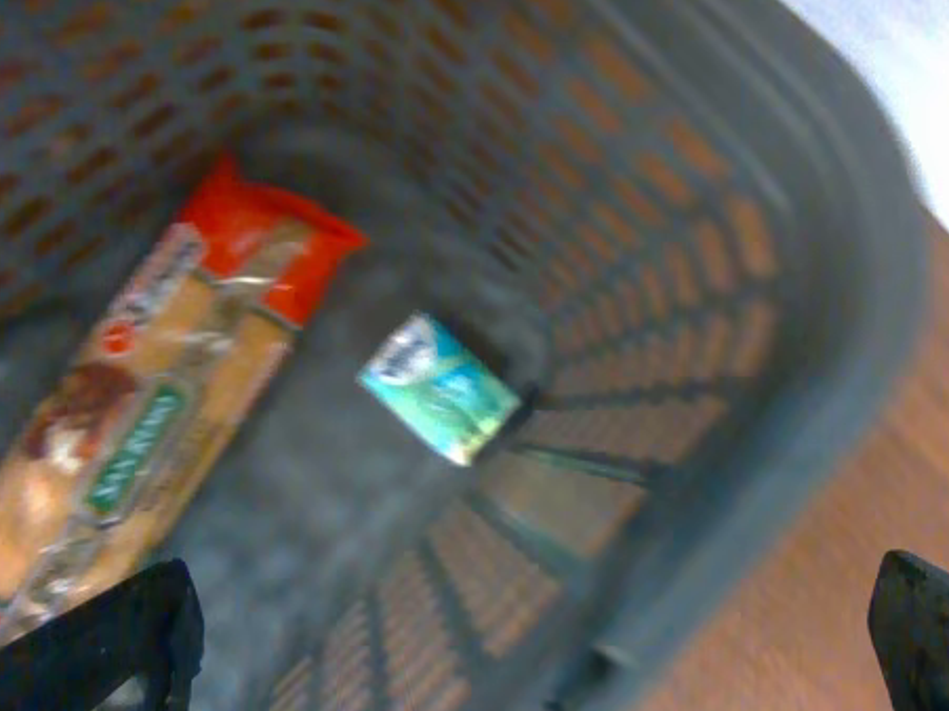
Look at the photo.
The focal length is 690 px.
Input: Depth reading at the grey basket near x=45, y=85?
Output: About 27.4 centimeters
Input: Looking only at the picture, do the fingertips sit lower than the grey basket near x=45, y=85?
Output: Yes
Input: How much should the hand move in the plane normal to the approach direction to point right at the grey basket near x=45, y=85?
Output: 20.1 centimeters left / 4.9 centimeters up
